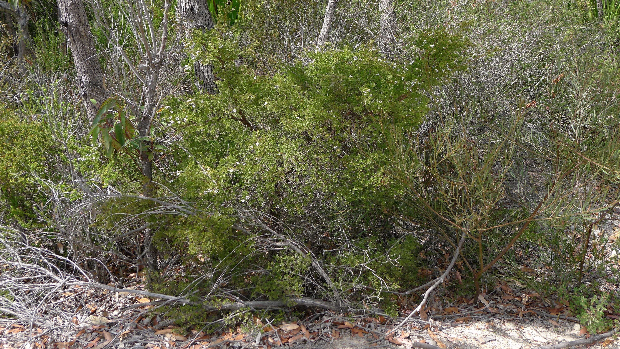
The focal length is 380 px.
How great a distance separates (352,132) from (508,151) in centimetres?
192

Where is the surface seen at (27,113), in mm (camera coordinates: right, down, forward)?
(-2789, -598, 3781)

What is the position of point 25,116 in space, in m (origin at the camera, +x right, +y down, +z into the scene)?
(-2.84, -0.58, 3.81)

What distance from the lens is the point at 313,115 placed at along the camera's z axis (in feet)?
9.30

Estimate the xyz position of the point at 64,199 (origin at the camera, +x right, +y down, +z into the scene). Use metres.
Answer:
(-2.03, 0.21, 3.16)

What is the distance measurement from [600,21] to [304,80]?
5.03 m

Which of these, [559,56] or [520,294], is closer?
[520,294]

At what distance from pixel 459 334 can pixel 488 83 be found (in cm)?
281

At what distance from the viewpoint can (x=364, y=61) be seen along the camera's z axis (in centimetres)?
315

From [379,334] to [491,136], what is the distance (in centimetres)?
247

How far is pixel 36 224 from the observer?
122 inches

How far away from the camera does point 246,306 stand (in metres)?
2.70

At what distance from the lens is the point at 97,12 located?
4297 millimetres

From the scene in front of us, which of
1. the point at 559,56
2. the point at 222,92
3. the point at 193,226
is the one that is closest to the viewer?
the point at 193,226

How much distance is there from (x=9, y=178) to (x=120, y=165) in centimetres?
85

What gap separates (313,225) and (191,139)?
120 centimetres

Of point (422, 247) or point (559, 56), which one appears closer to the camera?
point (422, 247)

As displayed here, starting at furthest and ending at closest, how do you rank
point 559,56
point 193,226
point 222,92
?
1. point 559,56
2. point 222,92
3. point 193,226

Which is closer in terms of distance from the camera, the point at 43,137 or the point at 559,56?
the point at 43,137

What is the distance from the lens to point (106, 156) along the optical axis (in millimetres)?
2934

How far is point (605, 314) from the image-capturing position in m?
3.11

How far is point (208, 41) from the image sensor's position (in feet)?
10.2

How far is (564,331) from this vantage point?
2840 mm
